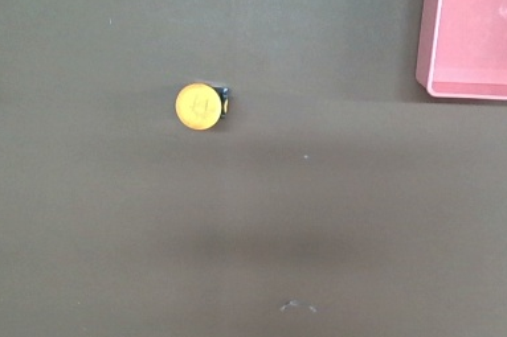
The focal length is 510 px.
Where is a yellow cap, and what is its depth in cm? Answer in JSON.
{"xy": [199, 101], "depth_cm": 43.5}
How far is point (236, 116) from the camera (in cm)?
51.7
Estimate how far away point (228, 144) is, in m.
0.526
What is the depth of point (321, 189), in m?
0.540
